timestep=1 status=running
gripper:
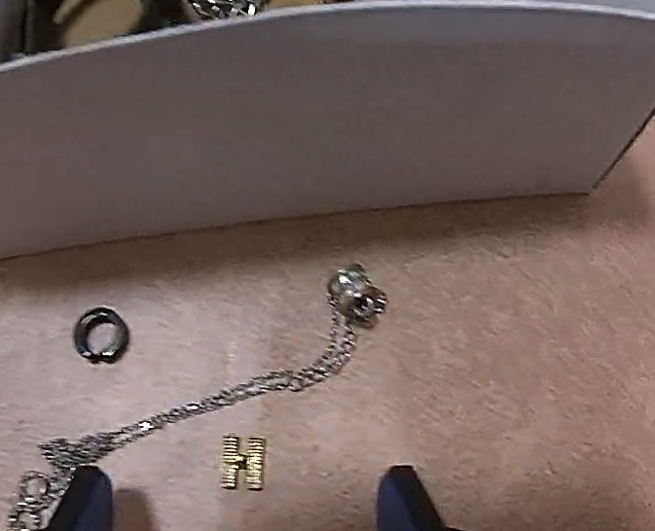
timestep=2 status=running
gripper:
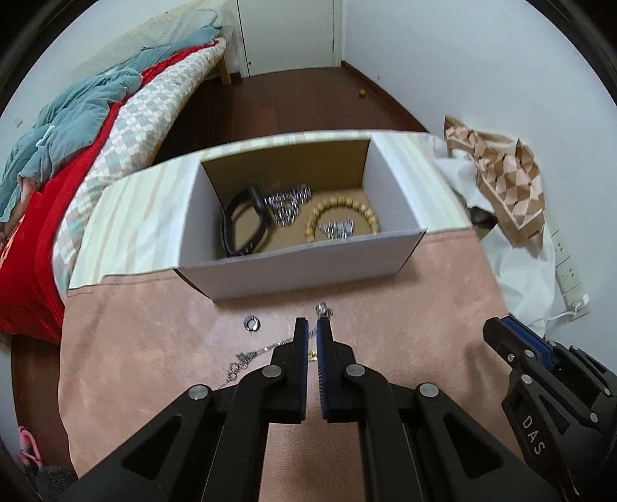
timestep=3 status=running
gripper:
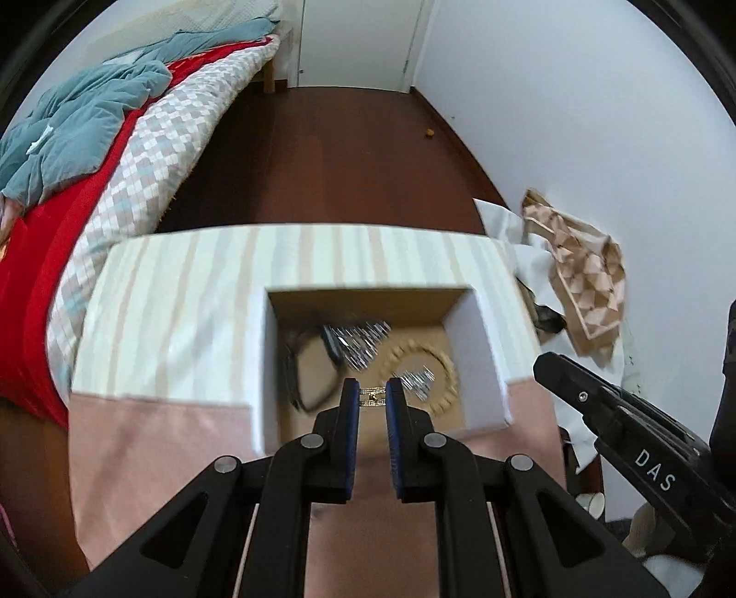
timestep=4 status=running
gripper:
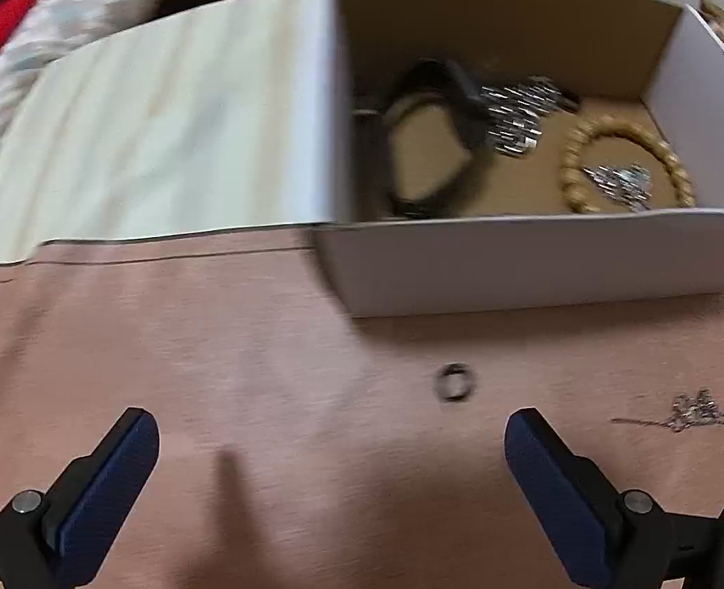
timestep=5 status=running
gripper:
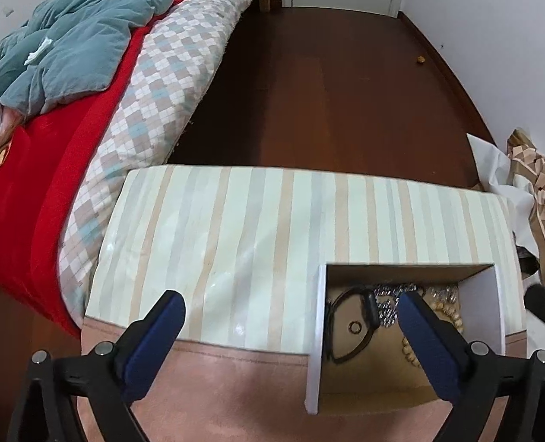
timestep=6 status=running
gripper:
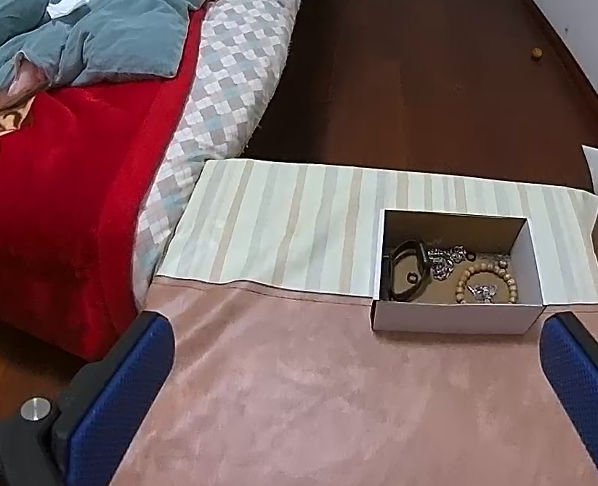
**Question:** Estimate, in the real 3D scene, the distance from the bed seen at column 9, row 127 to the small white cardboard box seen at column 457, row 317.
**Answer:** 82.9 centimeters

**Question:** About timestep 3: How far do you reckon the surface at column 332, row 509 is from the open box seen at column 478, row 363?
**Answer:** 18.0 centimeters

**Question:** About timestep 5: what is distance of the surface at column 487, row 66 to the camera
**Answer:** 73.9 centimeters

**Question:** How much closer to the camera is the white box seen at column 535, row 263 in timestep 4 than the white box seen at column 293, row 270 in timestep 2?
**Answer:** 6.2 centimeters

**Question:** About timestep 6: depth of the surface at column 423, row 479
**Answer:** 38.6 centimeters

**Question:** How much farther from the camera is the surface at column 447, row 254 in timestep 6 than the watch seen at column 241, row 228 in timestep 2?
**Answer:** 28.8 centimeters

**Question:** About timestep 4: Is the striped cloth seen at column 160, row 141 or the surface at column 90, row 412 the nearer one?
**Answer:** the surface at column 90, row 412

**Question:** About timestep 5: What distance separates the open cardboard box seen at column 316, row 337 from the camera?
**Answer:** 17.9 centimeters

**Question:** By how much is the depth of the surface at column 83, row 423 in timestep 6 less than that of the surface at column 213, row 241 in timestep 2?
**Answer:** 14.5 centimeters

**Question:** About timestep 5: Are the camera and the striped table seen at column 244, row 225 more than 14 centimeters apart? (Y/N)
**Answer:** Y

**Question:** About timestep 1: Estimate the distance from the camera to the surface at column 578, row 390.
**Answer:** 14.2 centimeters

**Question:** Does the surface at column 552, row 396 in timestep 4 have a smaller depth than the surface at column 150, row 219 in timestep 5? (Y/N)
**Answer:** Y

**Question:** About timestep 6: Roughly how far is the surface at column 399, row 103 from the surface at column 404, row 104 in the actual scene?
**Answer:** 1.7 centimeters

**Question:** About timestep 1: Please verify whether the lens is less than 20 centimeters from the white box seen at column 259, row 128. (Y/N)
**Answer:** Y

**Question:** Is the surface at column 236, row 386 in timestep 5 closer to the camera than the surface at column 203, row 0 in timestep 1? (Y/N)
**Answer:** N

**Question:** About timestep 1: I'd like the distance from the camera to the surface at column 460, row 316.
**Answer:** 14.8 centimeters

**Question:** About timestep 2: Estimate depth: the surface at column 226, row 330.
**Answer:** 19.6 centimeters

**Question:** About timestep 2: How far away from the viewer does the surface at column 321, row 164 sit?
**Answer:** 23.4 centimeters

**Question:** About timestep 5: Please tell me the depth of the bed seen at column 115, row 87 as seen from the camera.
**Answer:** 38.2 centimeters

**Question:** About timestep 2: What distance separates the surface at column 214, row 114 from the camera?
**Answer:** 127.0 centimeters

